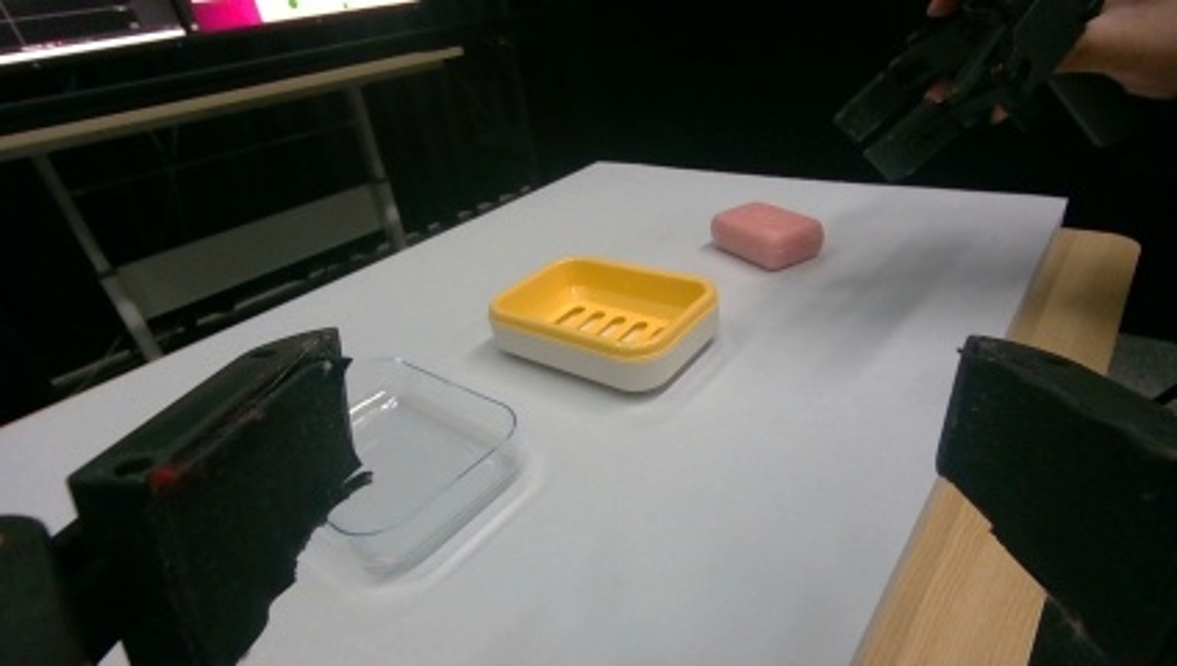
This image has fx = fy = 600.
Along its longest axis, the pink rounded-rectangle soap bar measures 3.3 in.
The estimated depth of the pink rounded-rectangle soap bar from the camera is 17.6 in.
